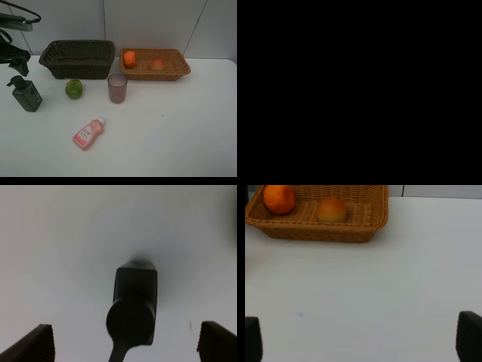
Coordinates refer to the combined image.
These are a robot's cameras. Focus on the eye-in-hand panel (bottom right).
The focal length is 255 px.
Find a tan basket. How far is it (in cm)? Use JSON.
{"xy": [316, 233], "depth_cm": 51.4}
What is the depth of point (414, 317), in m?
0.417
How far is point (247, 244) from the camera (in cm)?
55.6
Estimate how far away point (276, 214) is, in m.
0.611
